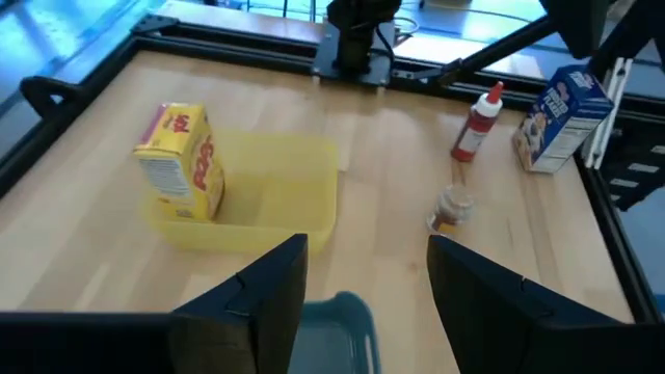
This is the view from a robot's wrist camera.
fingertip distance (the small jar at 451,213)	11 inches
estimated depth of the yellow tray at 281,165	16 inches
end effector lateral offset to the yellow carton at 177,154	Left: 6 inches
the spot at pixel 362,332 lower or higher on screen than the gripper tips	Lower
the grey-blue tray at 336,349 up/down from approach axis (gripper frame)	Down: 7 inches
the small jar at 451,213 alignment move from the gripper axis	Right: 4 inches, then down: 4 inches
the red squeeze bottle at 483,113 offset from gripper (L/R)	Right: 7 inches
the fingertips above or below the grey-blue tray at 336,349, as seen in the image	Above
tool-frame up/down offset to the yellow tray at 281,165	Down: 2 inches
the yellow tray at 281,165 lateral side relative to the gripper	Left
